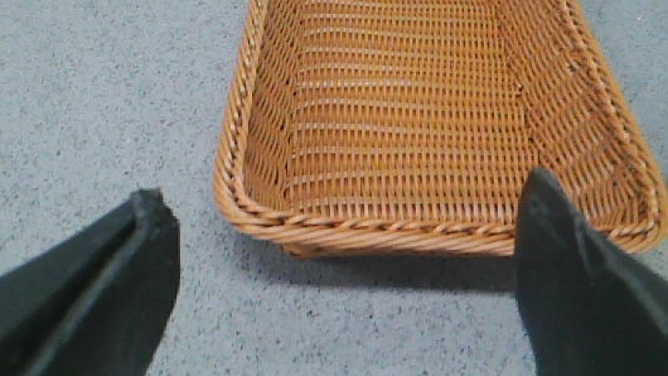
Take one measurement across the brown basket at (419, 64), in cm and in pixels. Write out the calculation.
Physical size ≈ 24.0 cm
Edge pixels: (233, 82), (614, 82)
Size in pixels = 614 − 233 = 381 px
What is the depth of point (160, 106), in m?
0.437
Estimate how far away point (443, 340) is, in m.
0.330
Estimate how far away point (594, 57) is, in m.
0.416
